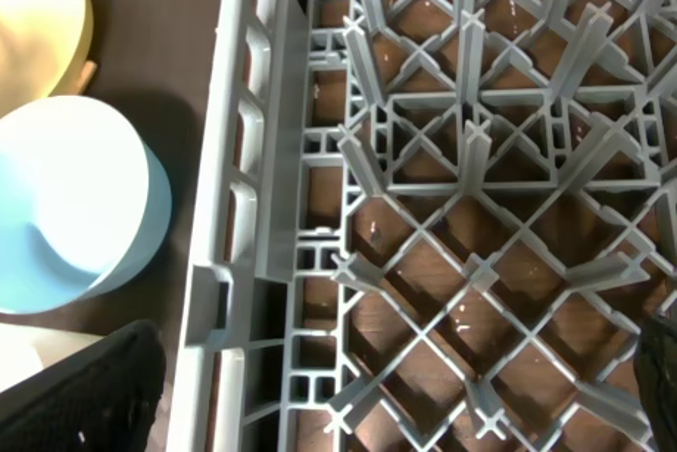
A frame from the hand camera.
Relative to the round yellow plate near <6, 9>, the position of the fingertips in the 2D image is lower.
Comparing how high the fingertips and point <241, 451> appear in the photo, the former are higher.
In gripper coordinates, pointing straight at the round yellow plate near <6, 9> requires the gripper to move up.
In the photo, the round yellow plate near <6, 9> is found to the left of the gripper.
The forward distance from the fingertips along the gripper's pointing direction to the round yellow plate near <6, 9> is 30.1 cm.
